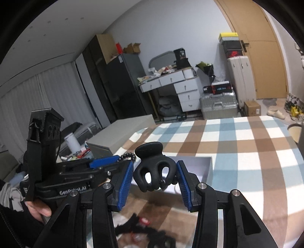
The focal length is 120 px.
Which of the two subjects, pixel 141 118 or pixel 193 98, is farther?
pixel 193 98

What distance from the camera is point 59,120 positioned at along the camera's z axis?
0.146 metres

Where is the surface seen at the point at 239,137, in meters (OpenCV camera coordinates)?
(0.275, 0.015, 0.311)

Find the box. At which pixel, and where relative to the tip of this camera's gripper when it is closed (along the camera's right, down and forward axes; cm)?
(201, 167), offset (10.2, 4.2, 10.9)

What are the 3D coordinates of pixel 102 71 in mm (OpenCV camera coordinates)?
(-1188, -1374, 2177)

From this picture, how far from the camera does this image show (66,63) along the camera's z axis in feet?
7.341

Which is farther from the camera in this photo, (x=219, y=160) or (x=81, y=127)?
(x=81, y=127)

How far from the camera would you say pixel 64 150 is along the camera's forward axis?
1209mm

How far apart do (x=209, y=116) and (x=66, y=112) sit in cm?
339.5

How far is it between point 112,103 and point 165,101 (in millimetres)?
1279

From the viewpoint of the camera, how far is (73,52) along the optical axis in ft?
6.469

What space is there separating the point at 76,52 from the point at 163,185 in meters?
3.578

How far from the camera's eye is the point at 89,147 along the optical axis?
0.767 metres

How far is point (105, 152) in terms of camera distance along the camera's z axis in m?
0.563

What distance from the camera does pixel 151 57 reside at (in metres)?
1.961

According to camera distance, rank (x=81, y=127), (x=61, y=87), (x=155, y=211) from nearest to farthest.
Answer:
(x=155, y=211), (x=81, y=127), (x=61, y=87)

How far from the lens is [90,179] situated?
10.5cm

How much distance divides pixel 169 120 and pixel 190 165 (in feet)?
5.664
